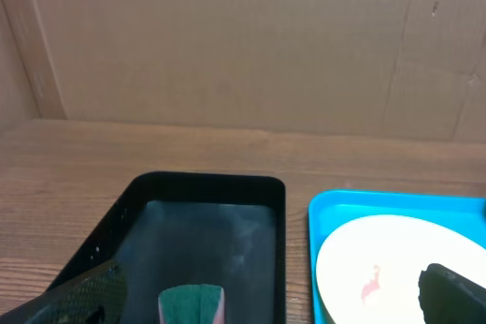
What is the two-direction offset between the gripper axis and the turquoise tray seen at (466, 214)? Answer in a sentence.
The alignment correction needed for the turquoise tray seen at (466, 214) in the gripper's frame is 25.1cm to the right and 15.3cm down.
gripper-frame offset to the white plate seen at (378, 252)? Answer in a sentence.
In the tool frame, the offset from the fingertips to the white plate seen at (378, 252) is 11.2cm to the right, 15.0cm down and 18.2cm forward.
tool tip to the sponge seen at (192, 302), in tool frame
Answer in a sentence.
You'd move 6.3cm to the left, 12.7cm down and 9.7cm forward.
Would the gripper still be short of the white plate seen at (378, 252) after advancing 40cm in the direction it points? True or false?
False.
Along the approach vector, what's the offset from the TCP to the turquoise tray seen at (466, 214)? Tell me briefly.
25.6cm along the approach axis.
